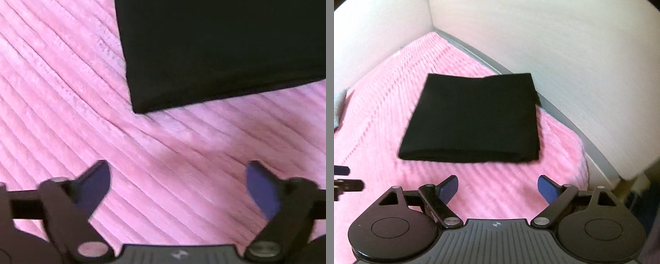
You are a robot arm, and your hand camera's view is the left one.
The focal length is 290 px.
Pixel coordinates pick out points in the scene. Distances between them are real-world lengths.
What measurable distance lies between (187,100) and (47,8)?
214 millimetres

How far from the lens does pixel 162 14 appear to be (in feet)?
0.925

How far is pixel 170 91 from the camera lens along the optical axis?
0.855ft

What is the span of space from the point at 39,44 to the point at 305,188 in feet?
1.032

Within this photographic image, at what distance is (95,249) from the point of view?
68mm

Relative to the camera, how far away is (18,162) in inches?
10.96

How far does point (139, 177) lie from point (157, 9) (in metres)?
0.171

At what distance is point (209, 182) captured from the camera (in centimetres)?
26.9

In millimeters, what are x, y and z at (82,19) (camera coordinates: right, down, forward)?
(-96, -130, 316)

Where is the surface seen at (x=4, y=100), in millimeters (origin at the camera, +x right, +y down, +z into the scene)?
(-179, -32, 295)

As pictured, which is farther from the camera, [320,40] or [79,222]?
[320,40]

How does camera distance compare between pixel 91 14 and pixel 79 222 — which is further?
pixel 91 14

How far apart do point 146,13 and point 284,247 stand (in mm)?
269

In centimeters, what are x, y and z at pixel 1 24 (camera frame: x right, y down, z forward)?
(-21.2, -13.3, 31.8)

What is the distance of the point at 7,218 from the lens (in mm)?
81

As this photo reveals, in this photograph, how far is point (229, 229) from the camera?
0.840 ft

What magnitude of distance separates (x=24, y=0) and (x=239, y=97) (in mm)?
296

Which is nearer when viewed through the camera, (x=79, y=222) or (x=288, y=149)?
(x=79, y=222)

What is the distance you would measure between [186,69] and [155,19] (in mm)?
66

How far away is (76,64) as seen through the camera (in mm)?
302

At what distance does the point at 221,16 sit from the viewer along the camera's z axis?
27.9 centimetres
